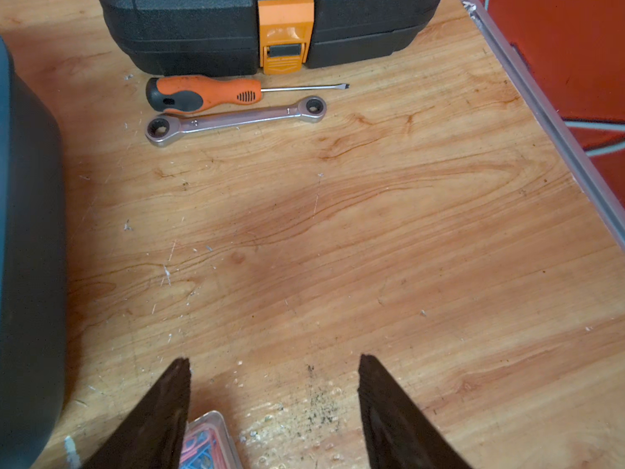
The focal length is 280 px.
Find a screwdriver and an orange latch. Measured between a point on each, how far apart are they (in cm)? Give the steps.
Screwdriver: pixel (204, 93), depth ≈ 20.7 cm
Orange latch: pixel (274, 14), depth ≈ 18.3 cm
Offset in the image plane ≈ 6.4 cm
Depth offset = 20.7 - 18.3 = 2.4 cm
Total distance = √(offset in the image plane² + depth offset²) = √(6.4² + 2.4²) = 6.8 cm
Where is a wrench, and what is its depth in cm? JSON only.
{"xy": [235, 122], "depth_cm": 21.8}
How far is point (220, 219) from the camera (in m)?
0.200
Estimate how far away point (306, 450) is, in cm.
16.1
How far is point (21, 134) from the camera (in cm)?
14.6
